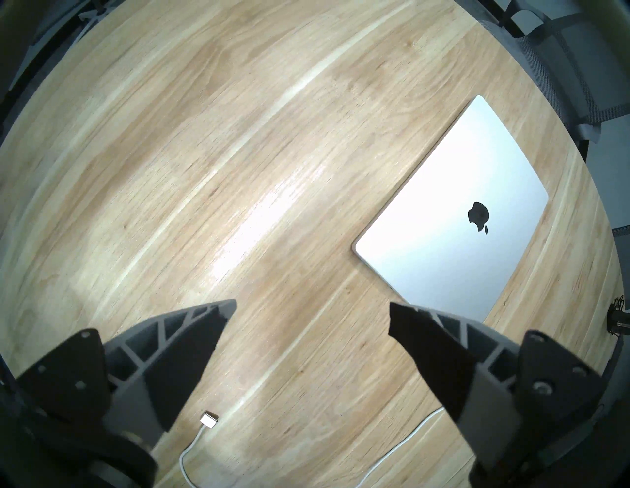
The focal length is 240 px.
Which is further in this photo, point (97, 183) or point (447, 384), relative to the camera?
point (97, 183)

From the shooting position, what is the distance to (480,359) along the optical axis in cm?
6.6

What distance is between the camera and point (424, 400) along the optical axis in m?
0.308

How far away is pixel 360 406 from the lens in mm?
289

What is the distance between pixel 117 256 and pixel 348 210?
268 mm

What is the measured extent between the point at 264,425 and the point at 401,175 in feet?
1.174

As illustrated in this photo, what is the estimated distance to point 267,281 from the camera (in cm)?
26.9

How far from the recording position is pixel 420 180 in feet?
0.942

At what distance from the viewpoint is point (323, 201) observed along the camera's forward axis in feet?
0.923

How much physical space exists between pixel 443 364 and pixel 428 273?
0.239m

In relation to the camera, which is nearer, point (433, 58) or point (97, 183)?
point (97, 183)

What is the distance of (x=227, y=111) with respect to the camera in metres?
0.262

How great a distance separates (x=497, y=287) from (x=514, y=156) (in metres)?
0.203

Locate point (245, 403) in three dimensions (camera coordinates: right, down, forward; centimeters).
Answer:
(-7.8, 19.6, 26.3)

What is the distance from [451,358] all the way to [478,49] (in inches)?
20.40

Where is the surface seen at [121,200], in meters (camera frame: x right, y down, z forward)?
(-0.211, -0.042, 0.240)

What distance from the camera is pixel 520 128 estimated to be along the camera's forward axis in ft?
1.143

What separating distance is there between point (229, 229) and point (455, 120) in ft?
1.115

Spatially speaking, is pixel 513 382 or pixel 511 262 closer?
pixel 513 382

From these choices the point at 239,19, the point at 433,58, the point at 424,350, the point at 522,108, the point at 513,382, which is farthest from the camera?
the point at 522,108

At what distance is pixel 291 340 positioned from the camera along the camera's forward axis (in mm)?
273

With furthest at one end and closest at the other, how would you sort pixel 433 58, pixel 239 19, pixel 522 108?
pixel 522 108, pixel 433 58, pixel 239 19

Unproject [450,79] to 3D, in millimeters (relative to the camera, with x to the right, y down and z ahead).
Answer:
(210, -241, 320)
